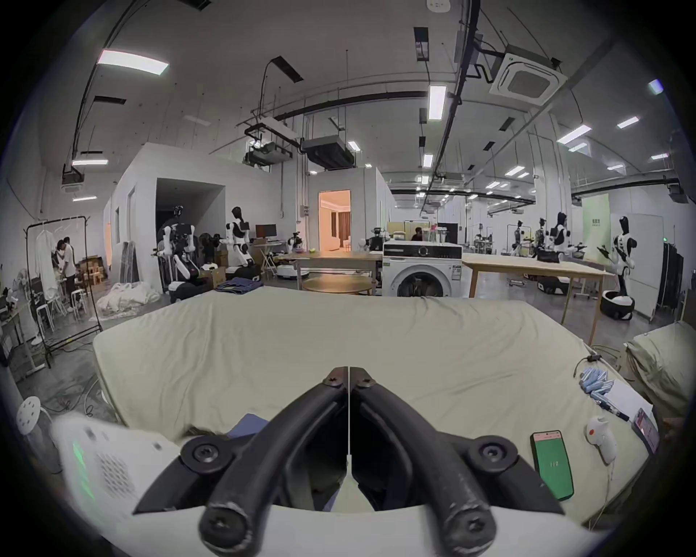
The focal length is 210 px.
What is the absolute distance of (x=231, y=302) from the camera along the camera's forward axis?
98.9 centimetres

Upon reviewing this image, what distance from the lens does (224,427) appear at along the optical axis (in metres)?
0.278

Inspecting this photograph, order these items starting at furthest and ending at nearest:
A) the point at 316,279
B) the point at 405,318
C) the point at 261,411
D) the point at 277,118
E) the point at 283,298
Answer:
the point at 277,118 > the point at 316,279 > the point at 283,298 > the point at 405,318 > the point at 261,411

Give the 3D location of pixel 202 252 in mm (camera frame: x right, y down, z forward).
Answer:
(-3486, -634, 4125)

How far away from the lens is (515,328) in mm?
620

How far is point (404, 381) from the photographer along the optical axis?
0.439 meters

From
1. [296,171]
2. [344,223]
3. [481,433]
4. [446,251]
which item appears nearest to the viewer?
[481,433]

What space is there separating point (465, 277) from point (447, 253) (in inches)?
9.67

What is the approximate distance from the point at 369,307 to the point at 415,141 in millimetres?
8672

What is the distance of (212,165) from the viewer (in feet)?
12.486

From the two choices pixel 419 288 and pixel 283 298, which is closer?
pixel 283 298

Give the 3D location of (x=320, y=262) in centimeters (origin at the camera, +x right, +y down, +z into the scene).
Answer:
(-23.3, -13.6, 174.5)

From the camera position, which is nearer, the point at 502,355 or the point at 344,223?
the point at 502,355

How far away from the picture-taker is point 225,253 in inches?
179.17

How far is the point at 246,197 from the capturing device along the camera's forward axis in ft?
16.486

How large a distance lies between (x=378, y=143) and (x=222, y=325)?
8933 mm

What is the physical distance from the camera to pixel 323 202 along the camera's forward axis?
22.548ft

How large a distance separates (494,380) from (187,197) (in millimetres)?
6788

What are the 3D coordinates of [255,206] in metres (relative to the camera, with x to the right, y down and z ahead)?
(-2.687, -2.085, 5.346)

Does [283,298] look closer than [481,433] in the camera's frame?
No

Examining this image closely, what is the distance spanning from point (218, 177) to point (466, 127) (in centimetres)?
828.6

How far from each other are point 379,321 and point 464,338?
1.086 feet

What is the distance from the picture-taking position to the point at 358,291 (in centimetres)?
177.6
